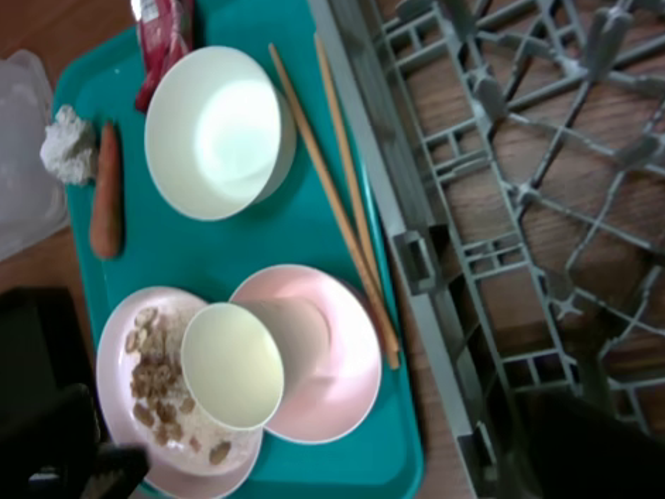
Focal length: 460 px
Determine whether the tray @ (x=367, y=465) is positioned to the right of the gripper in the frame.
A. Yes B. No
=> A
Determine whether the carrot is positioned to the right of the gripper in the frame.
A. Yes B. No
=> B
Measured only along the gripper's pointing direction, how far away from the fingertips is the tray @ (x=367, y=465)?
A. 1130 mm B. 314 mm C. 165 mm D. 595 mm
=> C
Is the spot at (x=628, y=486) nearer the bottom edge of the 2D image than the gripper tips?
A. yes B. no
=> A
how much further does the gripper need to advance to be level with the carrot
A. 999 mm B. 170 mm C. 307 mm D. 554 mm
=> C
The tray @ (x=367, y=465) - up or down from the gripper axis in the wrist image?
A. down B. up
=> A
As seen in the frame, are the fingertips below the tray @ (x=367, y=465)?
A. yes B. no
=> B
